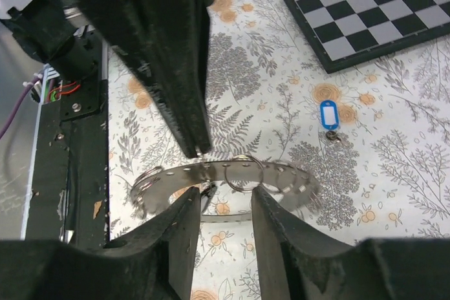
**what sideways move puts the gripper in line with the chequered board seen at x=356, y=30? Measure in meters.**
Right by 0.195m.

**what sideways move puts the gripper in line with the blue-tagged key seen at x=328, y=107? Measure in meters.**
Right by 0.142m.

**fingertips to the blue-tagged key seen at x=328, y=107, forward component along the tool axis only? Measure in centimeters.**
22.4cm.

